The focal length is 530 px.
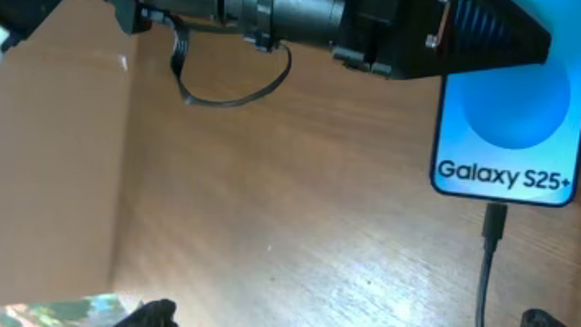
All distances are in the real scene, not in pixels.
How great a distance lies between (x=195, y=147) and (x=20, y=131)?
30.5cm

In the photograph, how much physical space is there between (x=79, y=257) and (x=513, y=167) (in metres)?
0.78

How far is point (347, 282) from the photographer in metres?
0.42

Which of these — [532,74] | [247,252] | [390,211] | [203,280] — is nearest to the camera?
[532,74]

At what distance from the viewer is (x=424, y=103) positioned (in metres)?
0.35

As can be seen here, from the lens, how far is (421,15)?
22.3cm

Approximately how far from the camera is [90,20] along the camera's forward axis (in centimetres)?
81.6

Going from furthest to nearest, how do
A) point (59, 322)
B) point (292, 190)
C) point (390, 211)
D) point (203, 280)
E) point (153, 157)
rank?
point (59, 322) → point (153, 157) → point (203, 280) → point (292, 190) → point (390, 211)

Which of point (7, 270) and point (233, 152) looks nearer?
point (233, 152)

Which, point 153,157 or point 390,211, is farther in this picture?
point 153,157

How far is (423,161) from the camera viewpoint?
13.88 inches

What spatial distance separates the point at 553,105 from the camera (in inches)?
10.17

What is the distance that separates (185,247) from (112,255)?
0.29m

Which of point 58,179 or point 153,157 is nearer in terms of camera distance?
point 153,157

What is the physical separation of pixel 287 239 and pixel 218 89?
0.704 ft

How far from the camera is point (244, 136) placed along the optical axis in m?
0.56

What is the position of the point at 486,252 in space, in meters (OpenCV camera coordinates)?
(0.116, 0.053, 0.306)

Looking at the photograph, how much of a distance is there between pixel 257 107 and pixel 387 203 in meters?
0.21

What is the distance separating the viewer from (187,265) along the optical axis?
0.67 m

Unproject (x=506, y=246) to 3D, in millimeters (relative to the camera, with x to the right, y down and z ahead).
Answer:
(125, 48, 298)

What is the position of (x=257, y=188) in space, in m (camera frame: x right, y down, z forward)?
(-0.031, 0.025, 0.536)

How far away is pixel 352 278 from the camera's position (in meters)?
0.41

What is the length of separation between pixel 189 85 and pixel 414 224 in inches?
16.29
